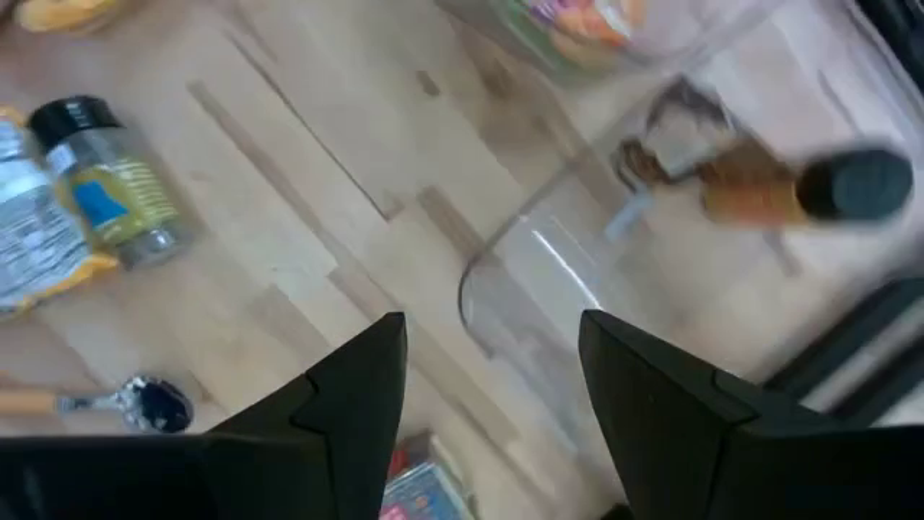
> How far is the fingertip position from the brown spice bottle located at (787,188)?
0.236 metres
